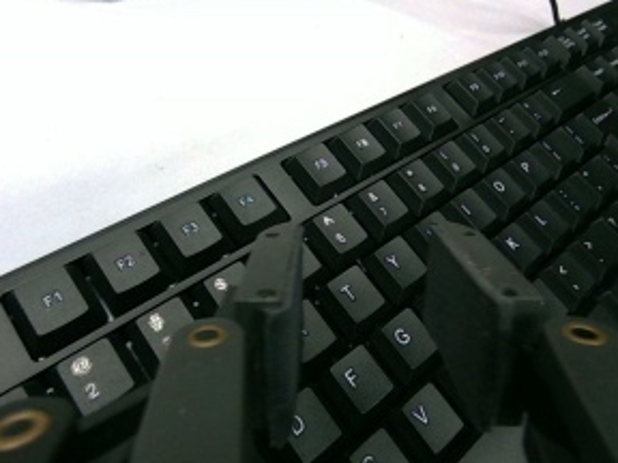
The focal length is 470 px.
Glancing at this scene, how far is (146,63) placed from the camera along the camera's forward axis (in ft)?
0.62

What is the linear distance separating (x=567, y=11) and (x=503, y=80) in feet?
0.45

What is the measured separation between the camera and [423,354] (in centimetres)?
12.9

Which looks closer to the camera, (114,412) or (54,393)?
(114,412)

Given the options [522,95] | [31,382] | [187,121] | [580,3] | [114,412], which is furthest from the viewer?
[580,3]

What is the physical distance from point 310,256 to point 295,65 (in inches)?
4.30

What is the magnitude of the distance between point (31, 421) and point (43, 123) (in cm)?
13.6

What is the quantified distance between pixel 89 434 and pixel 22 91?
0.15 m

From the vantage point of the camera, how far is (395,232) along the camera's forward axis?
0.15m

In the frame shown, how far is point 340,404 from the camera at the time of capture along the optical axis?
11.9 cm

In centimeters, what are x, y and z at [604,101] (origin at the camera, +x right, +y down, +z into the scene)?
(13.8, -6.1, 21.1)

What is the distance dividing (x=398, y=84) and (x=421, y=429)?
0.16 metres

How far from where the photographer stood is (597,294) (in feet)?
0.52

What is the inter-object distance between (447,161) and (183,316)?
0.348ft

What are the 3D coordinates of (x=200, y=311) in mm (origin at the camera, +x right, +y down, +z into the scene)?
(-29, 21, 125)

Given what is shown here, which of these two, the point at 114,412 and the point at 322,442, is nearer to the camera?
the point at 114,412

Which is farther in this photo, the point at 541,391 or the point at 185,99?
the point at 185,99

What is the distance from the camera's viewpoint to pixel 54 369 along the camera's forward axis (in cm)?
10.8

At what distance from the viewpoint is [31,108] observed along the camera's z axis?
0.17 m

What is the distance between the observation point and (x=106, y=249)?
0.12m

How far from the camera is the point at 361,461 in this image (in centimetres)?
11.3

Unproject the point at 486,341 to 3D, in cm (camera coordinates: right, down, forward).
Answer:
(2.9, 1.8, 7.6)

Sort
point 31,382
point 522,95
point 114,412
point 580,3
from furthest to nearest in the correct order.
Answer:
point 580,3 > point 522,95 > point 31,382 > point 114,412
